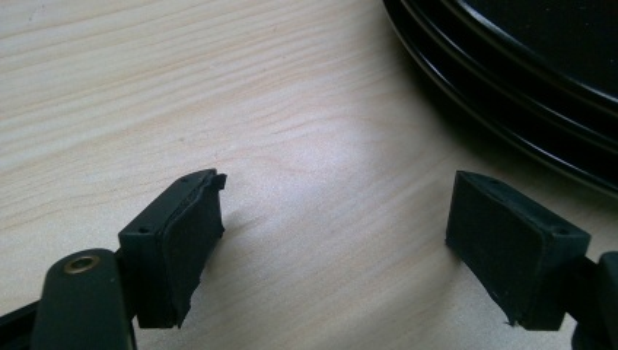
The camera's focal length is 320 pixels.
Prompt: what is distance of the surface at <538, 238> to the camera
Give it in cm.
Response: 6.3 centimetres.

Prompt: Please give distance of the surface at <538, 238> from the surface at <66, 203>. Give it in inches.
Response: 5.5 inches.

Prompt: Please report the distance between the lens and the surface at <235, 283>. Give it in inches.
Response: 3.8 inches.

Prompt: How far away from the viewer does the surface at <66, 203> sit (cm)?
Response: 10.9 centimetres.

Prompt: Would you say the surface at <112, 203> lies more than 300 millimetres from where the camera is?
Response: No.

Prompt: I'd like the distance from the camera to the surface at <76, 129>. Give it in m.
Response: 0.125 metres.

